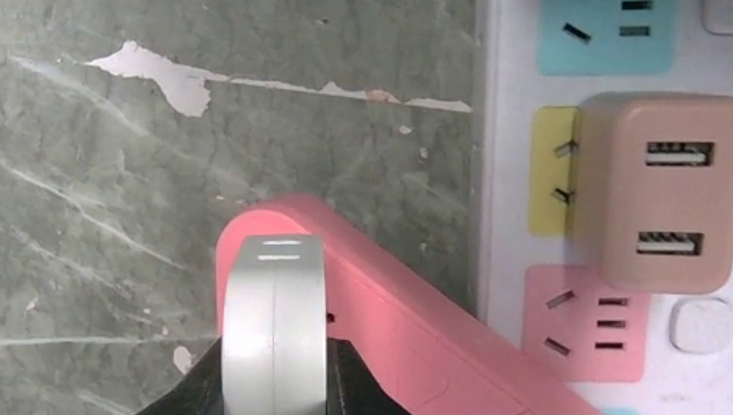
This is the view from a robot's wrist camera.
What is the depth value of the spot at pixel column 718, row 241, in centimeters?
15 cm

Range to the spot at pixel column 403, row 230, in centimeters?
21 cm

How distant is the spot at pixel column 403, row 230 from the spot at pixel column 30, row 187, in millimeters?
110 mm

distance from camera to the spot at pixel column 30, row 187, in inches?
7 in

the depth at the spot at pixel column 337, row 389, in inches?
4 in

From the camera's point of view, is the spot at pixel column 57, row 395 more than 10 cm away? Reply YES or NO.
YES

